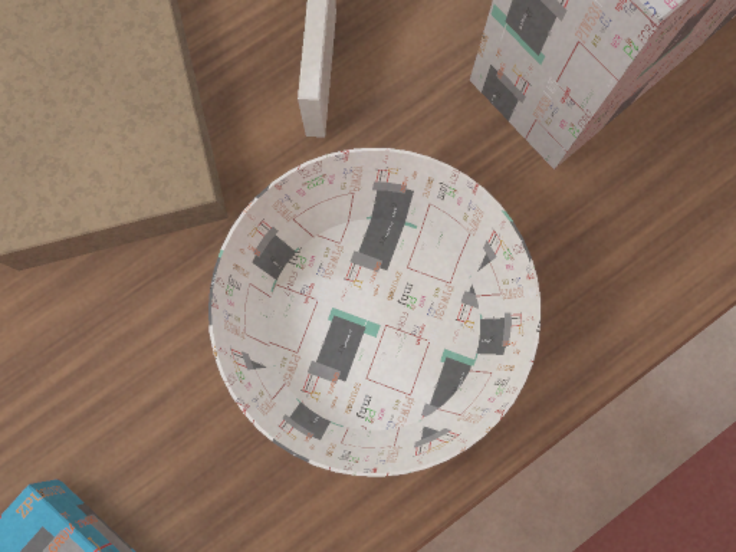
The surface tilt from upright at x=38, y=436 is 90 degrees.
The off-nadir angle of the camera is 11 degrees.
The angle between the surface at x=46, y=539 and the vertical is 90 degrees.
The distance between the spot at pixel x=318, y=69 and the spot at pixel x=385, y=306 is 4 inches.
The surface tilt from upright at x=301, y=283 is 90 degrees.
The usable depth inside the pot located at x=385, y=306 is 2 inches.
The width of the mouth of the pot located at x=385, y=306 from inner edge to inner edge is 5 inches.
